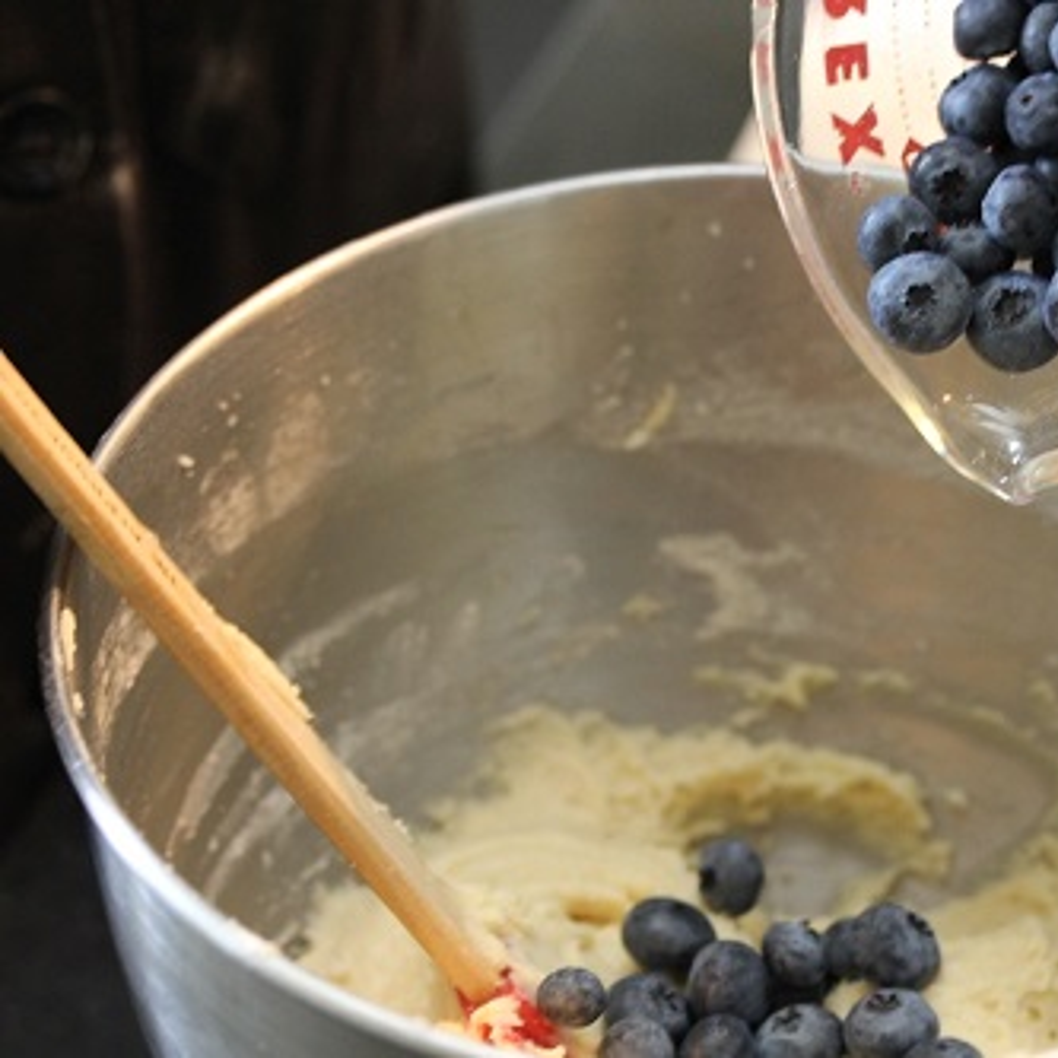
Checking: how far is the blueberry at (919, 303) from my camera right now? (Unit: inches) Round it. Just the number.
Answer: 18
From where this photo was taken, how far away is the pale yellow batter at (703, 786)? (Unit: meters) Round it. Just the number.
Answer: 0.57
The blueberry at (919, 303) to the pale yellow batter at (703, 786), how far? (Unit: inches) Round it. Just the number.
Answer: 6
